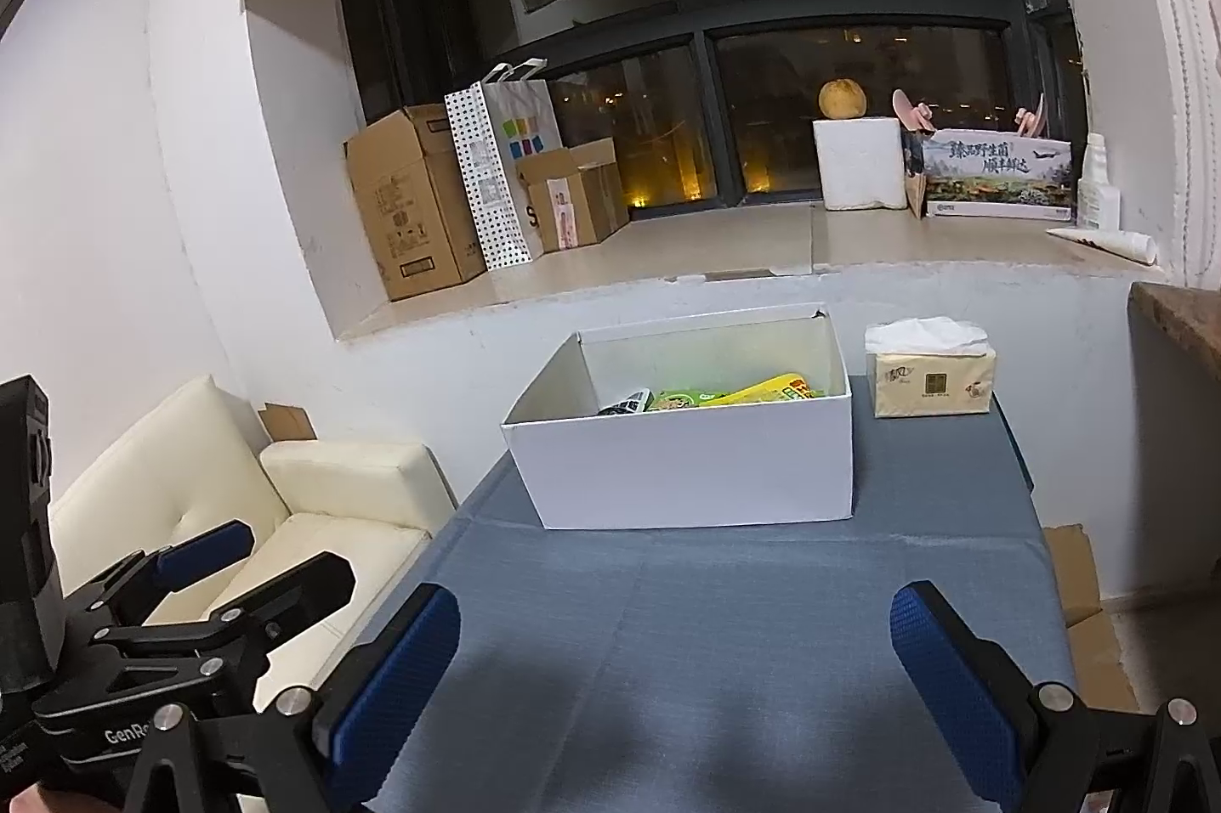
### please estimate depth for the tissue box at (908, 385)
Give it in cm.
49.9 cm from the camera.

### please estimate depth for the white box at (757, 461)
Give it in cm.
39.9 cm from the camera.

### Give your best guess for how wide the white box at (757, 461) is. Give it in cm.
It's about 27.7 cm across.

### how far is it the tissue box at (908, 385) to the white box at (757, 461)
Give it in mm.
I'd say 217 mm.

